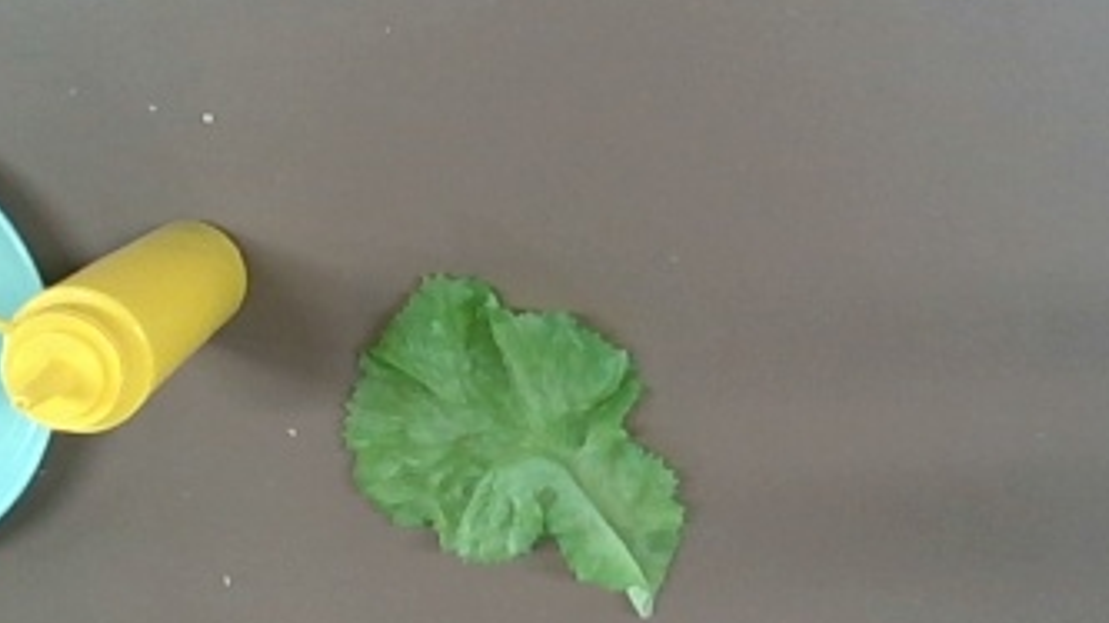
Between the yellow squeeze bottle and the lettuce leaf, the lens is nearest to the yellow squeeze bottle.
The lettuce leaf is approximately 14.5 cm in width.
